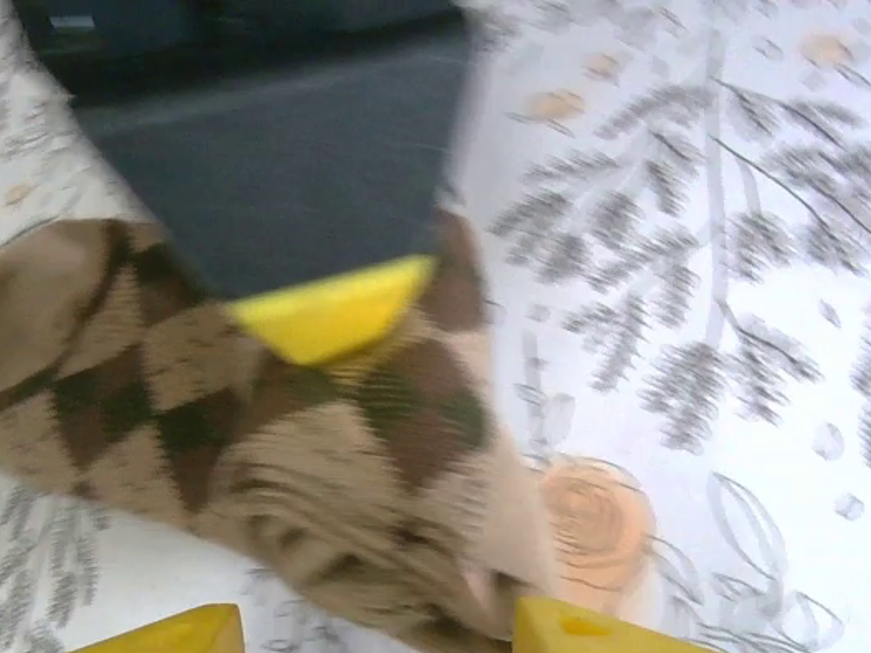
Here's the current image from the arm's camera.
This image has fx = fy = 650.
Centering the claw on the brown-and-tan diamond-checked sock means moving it 0.1 cm left and 1.4 cm up.
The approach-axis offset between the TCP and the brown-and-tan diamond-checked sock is 2.0 cm.
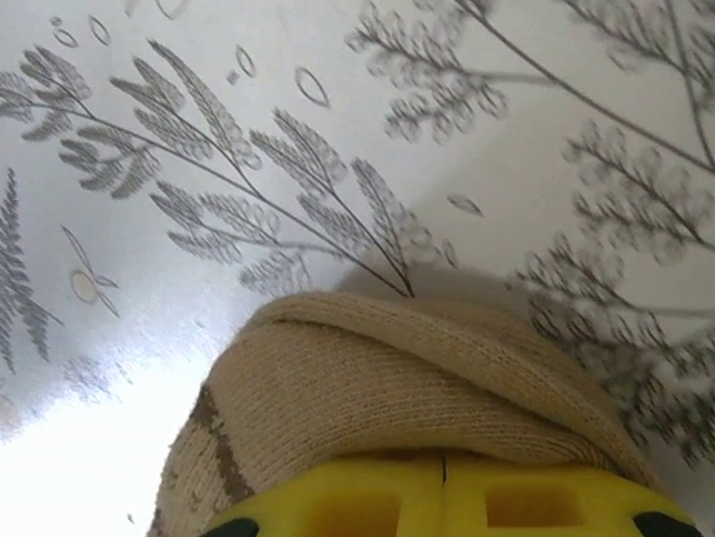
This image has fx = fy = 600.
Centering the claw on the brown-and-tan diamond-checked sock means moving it 1.6 cm left and 1.9 cm up.
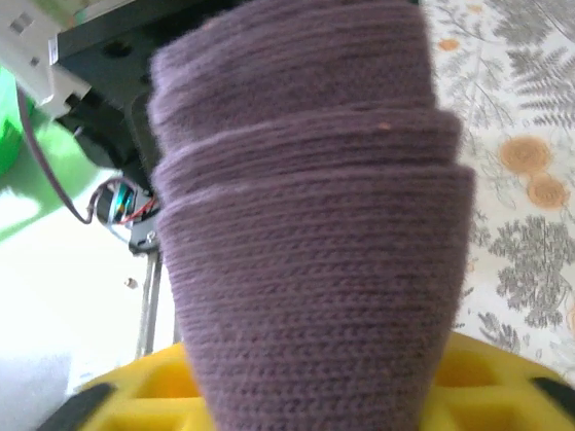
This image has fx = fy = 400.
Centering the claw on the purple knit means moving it 0.1 cm left and 5.0 cm up.
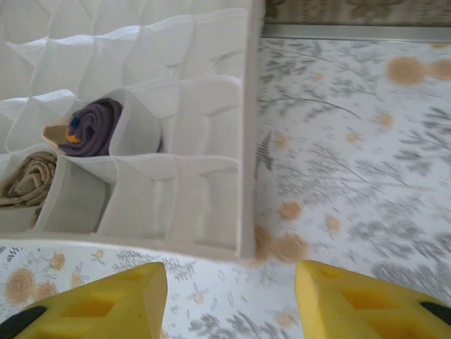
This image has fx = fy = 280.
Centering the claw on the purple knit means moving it 12.2 cm left and 0.6 cm up.
